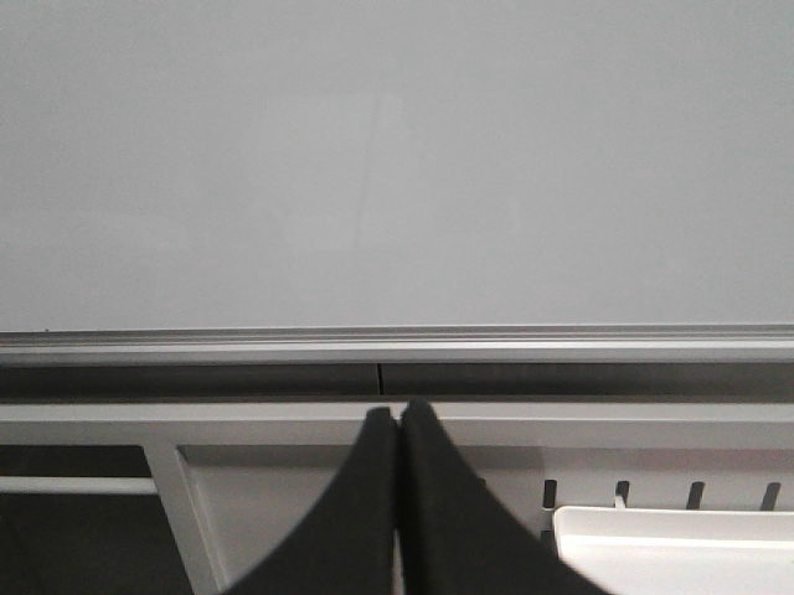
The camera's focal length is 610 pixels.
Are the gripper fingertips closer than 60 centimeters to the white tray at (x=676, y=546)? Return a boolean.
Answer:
true
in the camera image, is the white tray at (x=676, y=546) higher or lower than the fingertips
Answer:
lower
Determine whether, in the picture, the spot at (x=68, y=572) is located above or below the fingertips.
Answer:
below
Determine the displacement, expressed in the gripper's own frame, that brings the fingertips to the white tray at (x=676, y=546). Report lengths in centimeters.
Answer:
15.8 centimeters to the right, 19.0 centimeters down and 17.2 centimeters forward
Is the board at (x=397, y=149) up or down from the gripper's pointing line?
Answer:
up
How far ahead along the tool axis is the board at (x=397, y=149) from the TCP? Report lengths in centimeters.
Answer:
16.7 centimeters
